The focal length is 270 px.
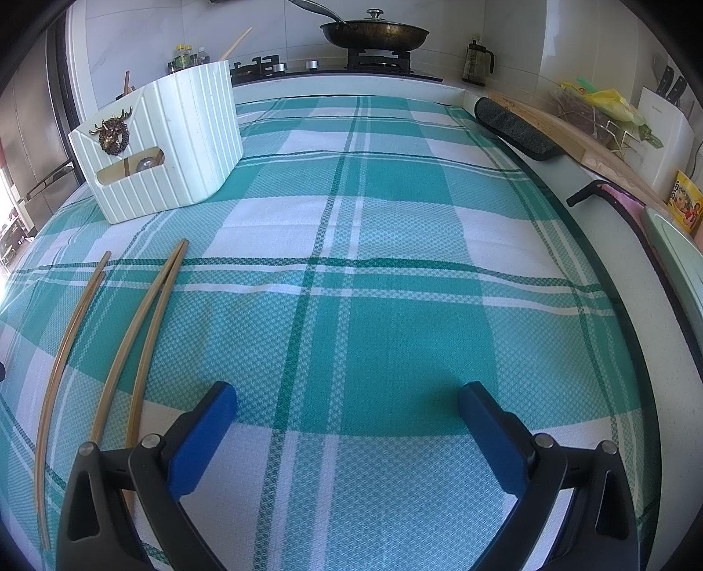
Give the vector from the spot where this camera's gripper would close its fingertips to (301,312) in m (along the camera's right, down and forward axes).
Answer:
(-0.024, -0.032, 0.007)

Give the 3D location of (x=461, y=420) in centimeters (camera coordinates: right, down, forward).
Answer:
(4.9, 5.0, 10.1)

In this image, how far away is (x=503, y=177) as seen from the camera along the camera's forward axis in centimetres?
23.2

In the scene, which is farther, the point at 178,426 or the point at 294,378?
the point at 294,378

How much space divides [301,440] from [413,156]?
28.0cm

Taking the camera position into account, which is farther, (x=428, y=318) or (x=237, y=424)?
(x=428, y=318)

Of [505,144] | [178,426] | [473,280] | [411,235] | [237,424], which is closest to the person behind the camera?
[178,426]

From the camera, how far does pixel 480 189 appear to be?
8.40 inches

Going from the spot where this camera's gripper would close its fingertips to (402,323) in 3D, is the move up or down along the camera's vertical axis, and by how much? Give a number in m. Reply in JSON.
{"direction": "up", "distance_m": 0.027}

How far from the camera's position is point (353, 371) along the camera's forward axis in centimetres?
11.7

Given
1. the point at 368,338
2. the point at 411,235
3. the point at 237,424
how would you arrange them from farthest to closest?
1. the point at 411,235
2. the point at 368,338
3. the point at 237,424

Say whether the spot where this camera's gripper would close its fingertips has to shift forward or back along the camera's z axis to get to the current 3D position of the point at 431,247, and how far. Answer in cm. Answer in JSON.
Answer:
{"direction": "forward", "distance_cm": 3.5}

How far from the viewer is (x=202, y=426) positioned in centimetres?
7.5

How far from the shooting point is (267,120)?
359mm

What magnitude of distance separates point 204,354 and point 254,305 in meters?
0.038

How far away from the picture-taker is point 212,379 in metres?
0.113

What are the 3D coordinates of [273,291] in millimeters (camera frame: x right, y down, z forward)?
(-40, -7, 143)

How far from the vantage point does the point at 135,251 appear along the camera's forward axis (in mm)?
171

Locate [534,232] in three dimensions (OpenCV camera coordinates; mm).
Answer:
(155, -59, 178)

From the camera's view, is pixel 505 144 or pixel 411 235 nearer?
pixel 411 235

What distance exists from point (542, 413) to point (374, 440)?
0.274 ft

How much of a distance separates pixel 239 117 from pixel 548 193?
0.522 metres

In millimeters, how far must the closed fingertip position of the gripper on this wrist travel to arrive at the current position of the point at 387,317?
36

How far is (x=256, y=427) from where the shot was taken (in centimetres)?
10.1

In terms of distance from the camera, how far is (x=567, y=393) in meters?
0.101

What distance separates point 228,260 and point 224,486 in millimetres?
130

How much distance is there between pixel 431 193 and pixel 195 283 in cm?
19.0
